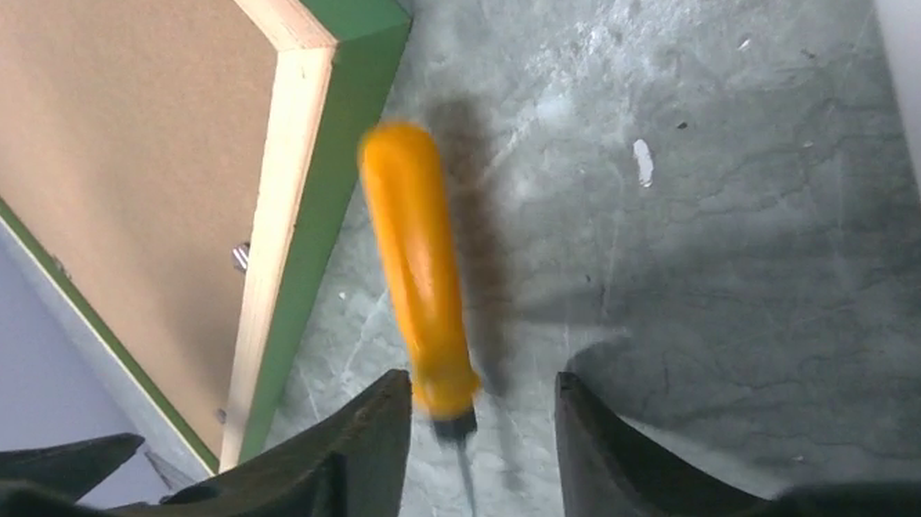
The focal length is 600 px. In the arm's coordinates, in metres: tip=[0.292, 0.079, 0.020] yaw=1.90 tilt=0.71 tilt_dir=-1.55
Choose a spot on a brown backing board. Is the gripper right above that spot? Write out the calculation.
Brown backing board: pixel (109, 78)
Where the gripper would land: (482, 382)
Gap right in the image: about -0.173 m
Gap up in the image: about 0.040 m
Image right, in the arm's axes = (cos(yaw), sin(yaw)) = (cos(1.90), sin(1.90)) = (-0.323, 0.946)
Image up, in the arm's axes = (-sin(yaw), cos(yaw)) = (-0.946, -0.323)
Move = gap right * image right + gap up * image up = -0.173 * (-0.323, 0.946) + 0.040 * (-0.946, -0.323) = (0.018, -0.177) m
Goal = tip + move = (0.292, 0.079) + (0.018, -0.177) = (0.310, -0.098) m
Distance to move = sqrt(0.018^2 + (-0.177)^2) = 0.178 m
Lined up (within 0.02 m)? 0.178 >= 0.02, so no
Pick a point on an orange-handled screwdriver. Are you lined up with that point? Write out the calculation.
Orange-handled screwdriver: pixel (403, 181)
Where the gripper would land: (482, 382)
Gap right in the image: about -0.021 m
Gap up in the image: about 0.048 m
Image right, in the arm's axes = (cos(yaw), sin(yaw)) = (cos(1.90), sin(1.90)) = (-0.323, 0.946)
Image up, in the arm's axes = (-sin(yaw), cos(yaw)) = (-0.946, -0.323)
Move = gap right * image right + gap up * image up = -0.021 * (-0.323, 0.946) + 0.048 * (-0.946, -0.323) = (-0.039, -0.035) m
Goal = tip + move = (0.292, 0.079) + (-0.039, -0.035) = (0.253, 0.044) m
Distance to move = sqrt((-0.039)^2 + (-0.035)^2) = 0.052 m
Lined up (within 0.02 m)? 0.052 >= 0.02, so no
